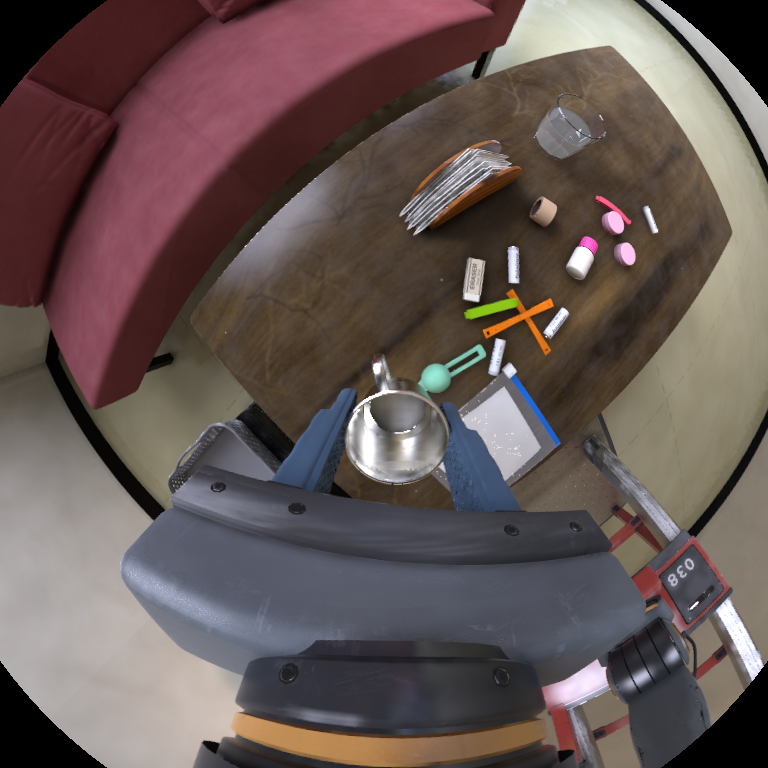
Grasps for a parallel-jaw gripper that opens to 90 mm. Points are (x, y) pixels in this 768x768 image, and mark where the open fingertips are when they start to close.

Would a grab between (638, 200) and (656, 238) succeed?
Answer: Yes

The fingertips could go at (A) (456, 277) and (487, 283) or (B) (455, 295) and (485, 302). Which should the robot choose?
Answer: A

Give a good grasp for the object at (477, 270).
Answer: [[456, 276], [487, 282]]

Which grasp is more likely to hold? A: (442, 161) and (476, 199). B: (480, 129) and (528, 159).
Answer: A

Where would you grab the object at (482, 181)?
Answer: [[447, 154], [486, 199]]

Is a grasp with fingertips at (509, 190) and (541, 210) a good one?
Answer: No

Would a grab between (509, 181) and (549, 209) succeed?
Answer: No

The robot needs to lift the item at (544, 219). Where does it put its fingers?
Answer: [[523, 203], [554, 224]]

